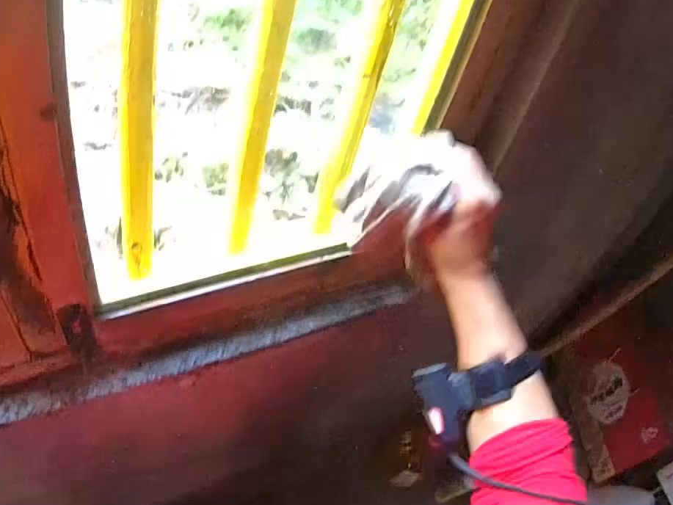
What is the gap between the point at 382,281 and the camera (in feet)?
1.893

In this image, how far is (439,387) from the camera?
14.59 inches

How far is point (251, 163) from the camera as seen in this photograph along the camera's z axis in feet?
1.339

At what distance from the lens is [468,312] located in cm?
37.3

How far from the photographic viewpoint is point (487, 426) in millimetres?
346

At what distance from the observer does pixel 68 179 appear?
0.261m

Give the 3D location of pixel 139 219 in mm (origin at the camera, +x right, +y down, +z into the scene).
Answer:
(-175, -32, 377)

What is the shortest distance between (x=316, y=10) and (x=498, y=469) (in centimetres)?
198.0

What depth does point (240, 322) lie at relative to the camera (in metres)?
0.477

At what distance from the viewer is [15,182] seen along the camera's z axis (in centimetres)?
23.4

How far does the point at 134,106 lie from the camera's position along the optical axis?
300 mm

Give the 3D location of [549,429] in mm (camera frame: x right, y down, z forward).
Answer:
(178, 138, 318)

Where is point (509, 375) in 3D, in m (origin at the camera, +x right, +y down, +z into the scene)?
(0.145, 0.097, 0.343)
